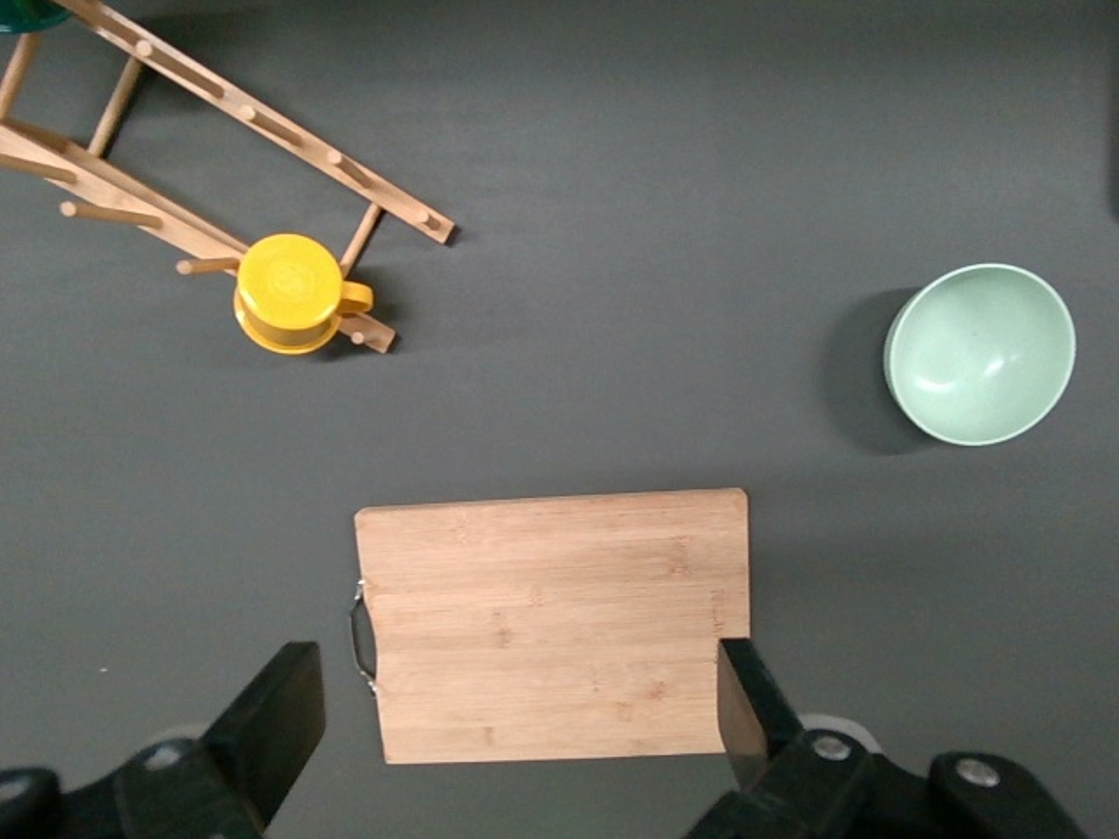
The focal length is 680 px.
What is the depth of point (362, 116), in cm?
53.6
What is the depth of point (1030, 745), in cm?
60.6
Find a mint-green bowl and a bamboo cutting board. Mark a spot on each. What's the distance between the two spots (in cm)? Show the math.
Mint-green bowl: at (981, 348), depth ~ 53.9 cm
Bamboo cutting board: at (549, 628), depth ~ 58.7 cm
Gap across the image ~ 42.1 cm
Depth gap = 58.7 - 53.9 = 4.8 cm
Total distance = sqrt(gap across the image**2 + depth gap**2) = sqrt(42.1**2 + 4.8**2) = 42.4 cm
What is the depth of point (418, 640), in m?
0.594
